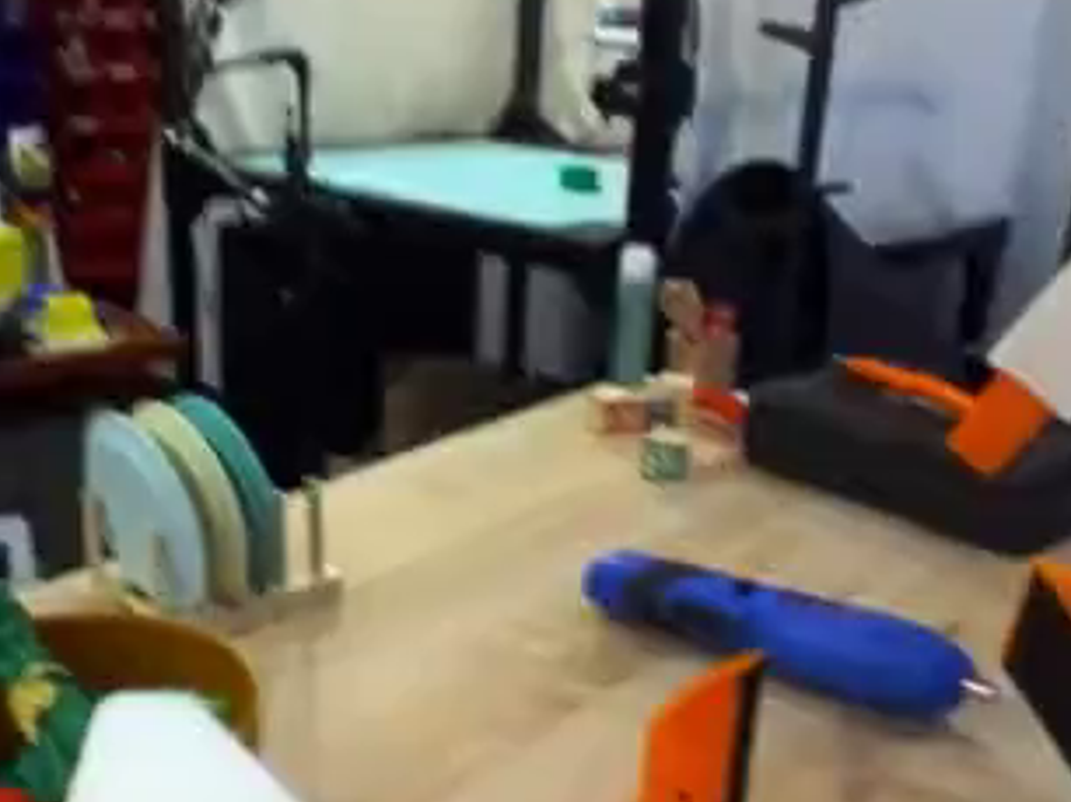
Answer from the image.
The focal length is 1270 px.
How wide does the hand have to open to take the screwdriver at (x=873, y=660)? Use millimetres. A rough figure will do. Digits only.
42
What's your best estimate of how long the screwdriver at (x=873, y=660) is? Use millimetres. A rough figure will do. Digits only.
212
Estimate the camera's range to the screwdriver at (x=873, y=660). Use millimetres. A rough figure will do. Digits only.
606
